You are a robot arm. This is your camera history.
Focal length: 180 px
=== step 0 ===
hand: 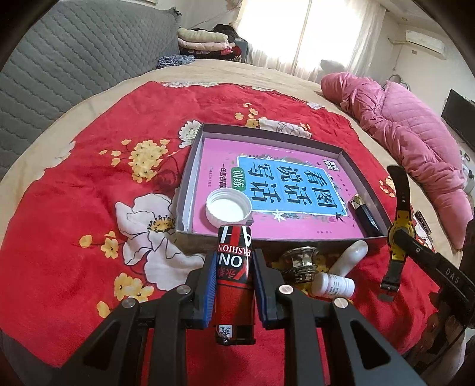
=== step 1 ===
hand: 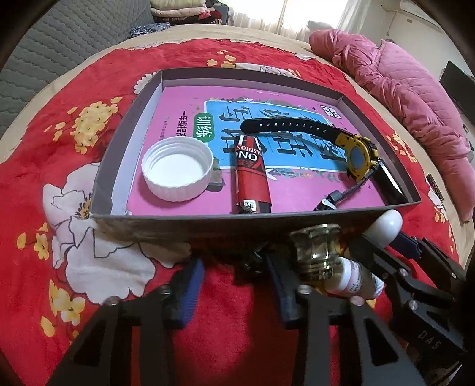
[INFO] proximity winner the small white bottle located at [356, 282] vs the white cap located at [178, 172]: The small white bottle
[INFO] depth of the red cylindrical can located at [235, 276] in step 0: 10.4 centimetres
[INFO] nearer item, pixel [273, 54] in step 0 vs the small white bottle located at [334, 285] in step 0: The small white bottle located at [334, 285] in step 0
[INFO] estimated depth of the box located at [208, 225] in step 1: 9.3 centimetres
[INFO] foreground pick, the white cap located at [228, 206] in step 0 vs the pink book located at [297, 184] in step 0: The white cap
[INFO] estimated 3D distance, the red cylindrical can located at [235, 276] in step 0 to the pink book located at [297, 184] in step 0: 20.6 centimetres
